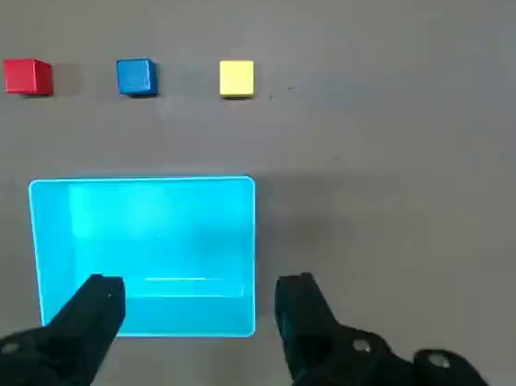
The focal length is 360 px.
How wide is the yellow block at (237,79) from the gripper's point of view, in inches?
2.1 in
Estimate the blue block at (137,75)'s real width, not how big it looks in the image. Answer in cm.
6.0 cm
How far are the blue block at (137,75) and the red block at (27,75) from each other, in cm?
16.7 cm
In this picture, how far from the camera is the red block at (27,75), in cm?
52.8 cm
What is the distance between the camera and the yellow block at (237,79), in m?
0.521 m
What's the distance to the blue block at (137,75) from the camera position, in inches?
20.6 in
